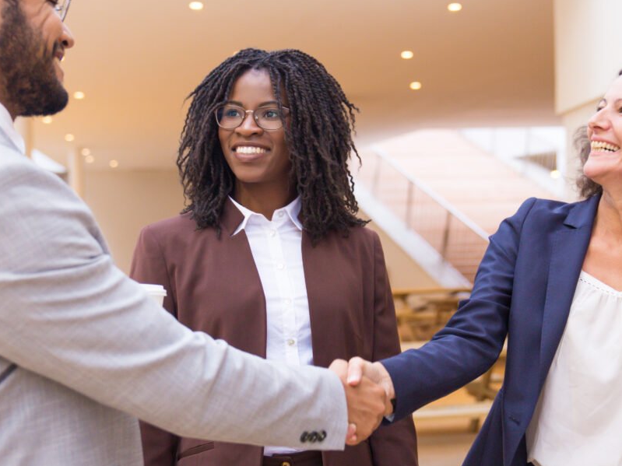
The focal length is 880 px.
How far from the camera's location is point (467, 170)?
816 inches

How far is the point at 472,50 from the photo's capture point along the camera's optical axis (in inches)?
374

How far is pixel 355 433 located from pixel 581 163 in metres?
0.90

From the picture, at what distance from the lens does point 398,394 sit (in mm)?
1751

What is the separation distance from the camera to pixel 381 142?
19.9 meters

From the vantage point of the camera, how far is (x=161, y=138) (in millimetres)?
17564

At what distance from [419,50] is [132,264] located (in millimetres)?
7976

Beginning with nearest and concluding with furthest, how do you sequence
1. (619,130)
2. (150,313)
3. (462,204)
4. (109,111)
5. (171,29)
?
(150,313), (619,130), (171,29), (109,111), (462,204)

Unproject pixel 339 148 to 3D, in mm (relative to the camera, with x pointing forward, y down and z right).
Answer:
(2057, -198, 68)

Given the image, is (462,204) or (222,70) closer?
(222,70)

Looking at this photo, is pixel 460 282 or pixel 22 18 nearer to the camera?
pixel 22 18

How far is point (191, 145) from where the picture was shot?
208cm

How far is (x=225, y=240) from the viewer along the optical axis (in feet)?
6.22

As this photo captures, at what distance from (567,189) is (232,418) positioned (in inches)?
235

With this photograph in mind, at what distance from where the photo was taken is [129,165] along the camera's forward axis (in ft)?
76.2

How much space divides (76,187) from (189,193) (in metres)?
16.9

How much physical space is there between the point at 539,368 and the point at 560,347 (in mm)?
68

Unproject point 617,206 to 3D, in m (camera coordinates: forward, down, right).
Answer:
(1.88, -0.06, 0.66)

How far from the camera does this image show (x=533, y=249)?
1.85 m

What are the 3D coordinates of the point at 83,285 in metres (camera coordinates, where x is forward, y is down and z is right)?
(1.17, 0.07, -0.30)

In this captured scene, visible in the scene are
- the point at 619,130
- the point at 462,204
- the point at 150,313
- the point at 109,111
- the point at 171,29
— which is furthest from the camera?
the point at 462,204

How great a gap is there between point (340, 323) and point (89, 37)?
7.67 meters

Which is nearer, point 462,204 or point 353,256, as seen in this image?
point 353,256
